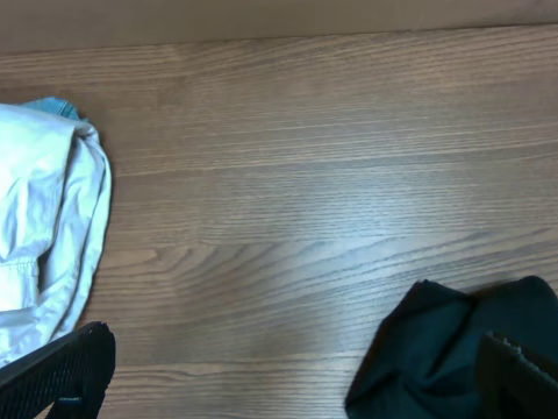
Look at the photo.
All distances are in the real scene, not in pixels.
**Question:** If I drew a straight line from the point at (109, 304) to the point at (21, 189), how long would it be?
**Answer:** It's about 14.7 cm.

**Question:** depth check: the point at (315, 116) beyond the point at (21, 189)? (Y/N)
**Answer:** Y

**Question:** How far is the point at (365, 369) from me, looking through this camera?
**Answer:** That's 38.2 cm.

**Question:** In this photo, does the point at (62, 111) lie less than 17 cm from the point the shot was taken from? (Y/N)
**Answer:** N

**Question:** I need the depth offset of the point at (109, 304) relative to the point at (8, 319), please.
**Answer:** Around 6.6 cm deeper.

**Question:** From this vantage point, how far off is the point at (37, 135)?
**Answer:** It's roughly 37.6 cm from the lens.

